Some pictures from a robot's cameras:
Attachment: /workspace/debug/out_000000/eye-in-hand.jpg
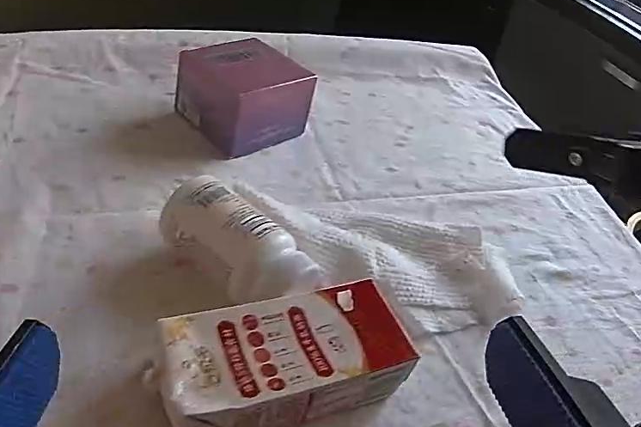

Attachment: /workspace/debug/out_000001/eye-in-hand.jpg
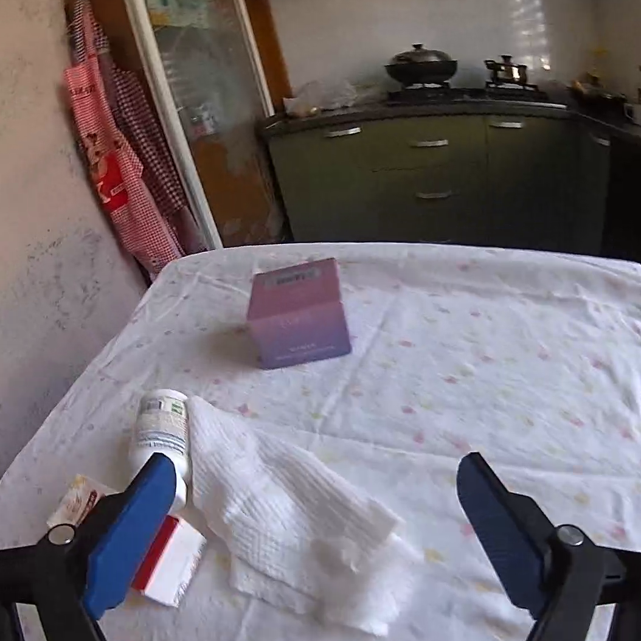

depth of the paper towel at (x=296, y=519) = 21 cm
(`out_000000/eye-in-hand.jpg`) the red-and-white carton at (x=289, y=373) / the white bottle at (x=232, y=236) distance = 8 cm
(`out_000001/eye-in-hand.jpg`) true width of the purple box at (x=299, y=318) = 8 cm
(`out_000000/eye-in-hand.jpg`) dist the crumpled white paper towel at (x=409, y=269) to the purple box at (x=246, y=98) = 16 cm
